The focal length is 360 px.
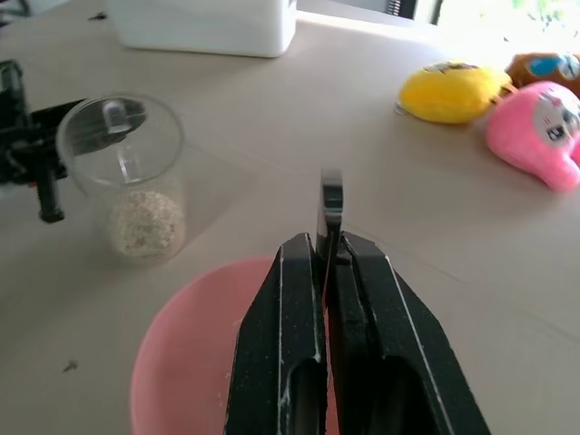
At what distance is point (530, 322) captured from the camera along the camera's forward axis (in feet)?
0.793

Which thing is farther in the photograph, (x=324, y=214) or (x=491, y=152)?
(x=491, y=152)

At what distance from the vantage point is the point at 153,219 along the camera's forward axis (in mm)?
277

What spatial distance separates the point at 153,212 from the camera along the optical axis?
275mm

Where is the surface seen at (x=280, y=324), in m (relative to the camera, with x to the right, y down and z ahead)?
(-0.001, 0.018, 0.061)

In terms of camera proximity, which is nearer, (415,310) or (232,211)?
(415,310)

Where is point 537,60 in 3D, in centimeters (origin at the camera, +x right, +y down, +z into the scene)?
(25.7, -16.3, 36.9)

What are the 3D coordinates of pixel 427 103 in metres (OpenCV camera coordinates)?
(0.148, -0.123, 0.385)

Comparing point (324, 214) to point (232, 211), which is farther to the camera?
point (232, 211)

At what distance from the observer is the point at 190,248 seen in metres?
0.276

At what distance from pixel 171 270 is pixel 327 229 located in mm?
219

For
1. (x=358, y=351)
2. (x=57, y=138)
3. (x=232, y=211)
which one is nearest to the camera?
(x=358, y=351)

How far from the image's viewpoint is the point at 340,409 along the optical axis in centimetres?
6.3

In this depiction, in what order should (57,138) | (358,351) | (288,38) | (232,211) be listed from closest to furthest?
(358,351), (57,138), (232,211), (288,38)

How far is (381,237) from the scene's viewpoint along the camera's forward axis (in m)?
0.290

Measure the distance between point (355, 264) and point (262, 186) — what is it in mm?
258

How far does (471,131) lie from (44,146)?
0.393 metres

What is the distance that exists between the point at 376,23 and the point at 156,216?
49.8cm

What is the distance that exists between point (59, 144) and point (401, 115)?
338 mm

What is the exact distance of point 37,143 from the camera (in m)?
0.217

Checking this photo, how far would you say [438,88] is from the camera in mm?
376

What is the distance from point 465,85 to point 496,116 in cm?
4.4

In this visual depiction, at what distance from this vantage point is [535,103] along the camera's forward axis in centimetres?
31.6
